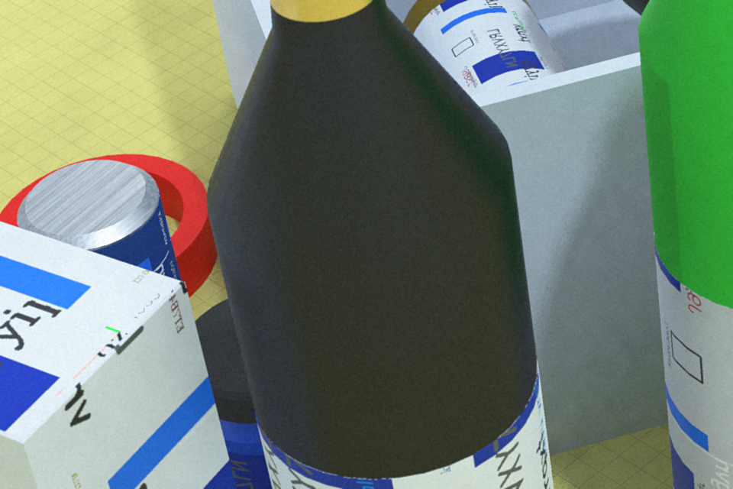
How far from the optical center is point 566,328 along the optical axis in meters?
0.832

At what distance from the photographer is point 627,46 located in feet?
3.527

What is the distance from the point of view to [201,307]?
97.0 cm

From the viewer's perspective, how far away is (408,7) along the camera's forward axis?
1.081 m

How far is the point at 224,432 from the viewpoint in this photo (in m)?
0.779

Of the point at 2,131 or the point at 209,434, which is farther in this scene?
the point at 2,131

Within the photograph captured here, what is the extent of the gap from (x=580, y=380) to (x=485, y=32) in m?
0.200

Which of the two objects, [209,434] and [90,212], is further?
[90,212]

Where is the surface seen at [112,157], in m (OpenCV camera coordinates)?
(-0.117, -0.040, 1.027)

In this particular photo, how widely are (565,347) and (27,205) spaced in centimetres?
20.7

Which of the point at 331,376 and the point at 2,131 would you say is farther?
the point at 2,131

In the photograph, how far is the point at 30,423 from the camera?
0.600 meters

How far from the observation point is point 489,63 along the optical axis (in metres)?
0.966

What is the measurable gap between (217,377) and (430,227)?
0.630ft

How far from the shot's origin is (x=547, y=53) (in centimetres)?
97.8

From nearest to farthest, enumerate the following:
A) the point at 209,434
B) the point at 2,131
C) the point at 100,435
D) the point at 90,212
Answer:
the point at 100,435 < the point at 209,434 < the point at 90,212 < the point at 2,131

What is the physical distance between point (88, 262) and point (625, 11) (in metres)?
0.508

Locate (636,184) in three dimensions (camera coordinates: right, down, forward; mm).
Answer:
(97, -21, 799)

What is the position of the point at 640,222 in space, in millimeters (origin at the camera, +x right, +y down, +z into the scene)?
(100, -8, 810)

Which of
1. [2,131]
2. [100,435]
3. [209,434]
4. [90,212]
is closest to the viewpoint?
[100,435]

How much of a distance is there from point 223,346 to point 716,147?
21.5cm

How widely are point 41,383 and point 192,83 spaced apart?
51.0 cm

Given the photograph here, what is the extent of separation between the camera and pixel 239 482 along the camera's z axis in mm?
791
